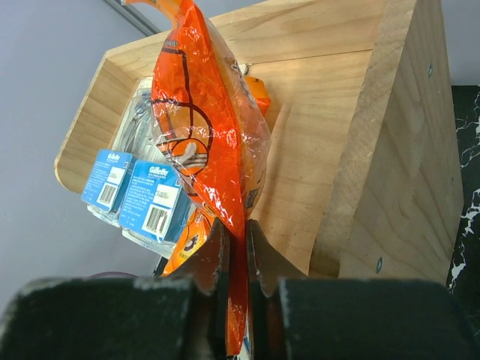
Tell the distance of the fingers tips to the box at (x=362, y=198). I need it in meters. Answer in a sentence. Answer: The fingertips are 0.060 meters from the box at (x=362, y=198).
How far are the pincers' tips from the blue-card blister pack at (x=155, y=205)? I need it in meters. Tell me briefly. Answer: Something like 0.144 meters.
